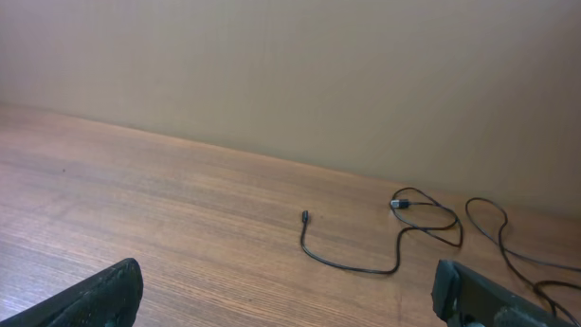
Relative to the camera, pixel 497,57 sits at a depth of 51.1 cm.
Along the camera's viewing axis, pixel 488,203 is 58.0 cm out.
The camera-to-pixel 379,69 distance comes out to 56.2 cm.
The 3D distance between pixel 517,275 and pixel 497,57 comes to 34.9 cm.
